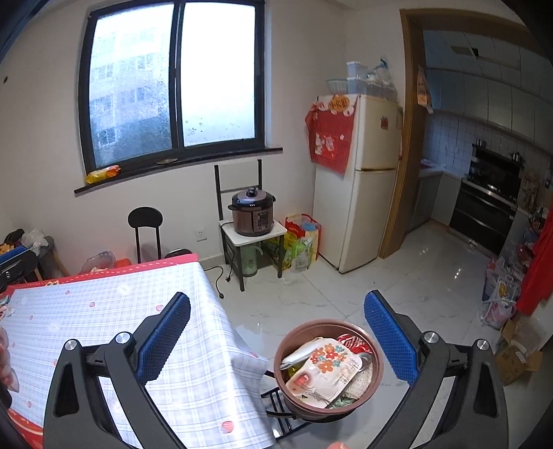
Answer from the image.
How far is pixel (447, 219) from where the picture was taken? 231.2 cm
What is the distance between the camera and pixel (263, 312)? 138.2 cm
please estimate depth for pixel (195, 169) 140.1 cm
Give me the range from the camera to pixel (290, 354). 44.0 cm
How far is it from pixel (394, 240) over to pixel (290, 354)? 180.9 cm
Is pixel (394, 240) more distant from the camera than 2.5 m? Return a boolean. false
